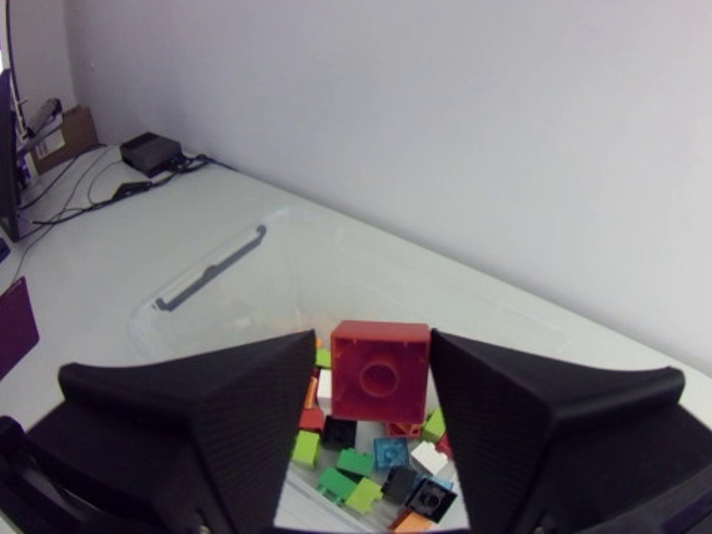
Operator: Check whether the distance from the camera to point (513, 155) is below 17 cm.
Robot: No
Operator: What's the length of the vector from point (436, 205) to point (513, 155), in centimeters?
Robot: The actual distance between point (436, 205) and point (513, 155) is close to 15.0 cm.
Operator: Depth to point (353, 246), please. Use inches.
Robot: The distance from the camera to point (353, 246) is 10.9 in.
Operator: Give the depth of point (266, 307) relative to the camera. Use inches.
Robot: The z-distance from the camera to point (266, 307) is 12.8 in.
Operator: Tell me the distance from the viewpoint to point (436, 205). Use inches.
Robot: The camera is separated from point (436, 205) by 19.7 in.
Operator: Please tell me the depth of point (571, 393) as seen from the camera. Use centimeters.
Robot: Point (571, 393) has a depth from the camera of 4.4 cm.
